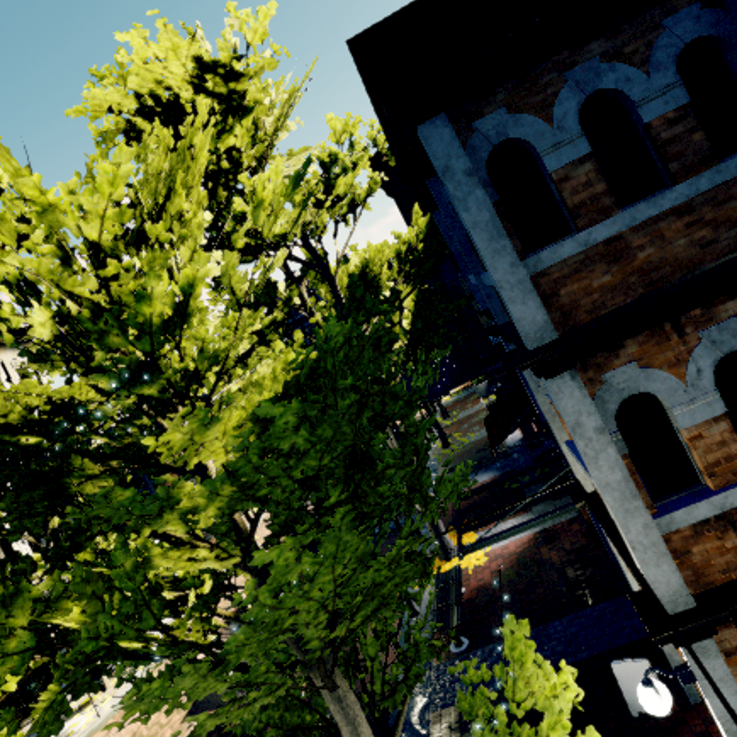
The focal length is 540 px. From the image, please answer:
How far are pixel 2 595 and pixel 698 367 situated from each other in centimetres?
610

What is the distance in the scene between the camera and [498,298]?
8097 mm

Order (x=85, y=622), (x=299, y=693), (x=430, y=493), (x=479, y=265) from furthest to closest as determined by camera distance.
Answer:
(x=430, y=493) → (x=479, y=265) → (x=299, y=693) → (x=85, y=622)

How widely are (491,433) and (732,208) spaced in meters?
10.1

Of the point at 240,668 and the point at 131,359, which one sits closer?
the point at 131,359

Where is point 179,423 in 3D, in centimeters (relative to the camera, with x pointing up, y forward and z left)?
(-37, 390, 134)

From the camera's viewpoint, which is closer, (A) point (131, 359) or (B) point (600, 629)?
(A) point (131, 359)

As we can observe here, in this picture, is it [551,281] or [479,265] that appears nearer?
[551,281]

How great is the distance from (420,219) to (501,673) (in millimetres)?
10379

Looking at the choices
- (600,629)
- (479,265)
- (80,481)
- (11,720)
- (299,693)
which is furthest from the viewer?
(600,629)

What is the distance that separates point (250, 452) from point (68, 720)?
64.4 feet

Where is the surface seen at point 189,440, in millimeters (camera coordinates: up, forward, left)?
(-507, 4094, 1330)

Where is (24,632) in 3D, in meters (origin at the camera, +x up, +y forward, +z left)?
(-1.85, 4.10, 2.46)

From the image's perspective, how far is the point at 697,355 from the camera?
5.30 m

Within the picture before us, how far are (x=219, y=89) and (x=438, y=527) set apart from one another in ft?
42.8

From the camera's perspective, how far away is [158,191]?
5.30 meters

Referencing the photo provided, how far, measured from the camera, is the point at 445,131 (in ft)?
16.8

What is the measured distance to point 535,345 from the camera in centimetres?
535

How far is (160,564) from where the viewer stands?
4.85 m

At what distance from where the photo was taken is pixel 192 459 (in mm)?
4265

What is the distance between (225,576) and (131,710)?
7.29 ft

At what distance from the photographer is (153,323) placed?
4.34 m

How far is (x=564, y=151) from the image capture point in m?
5.13
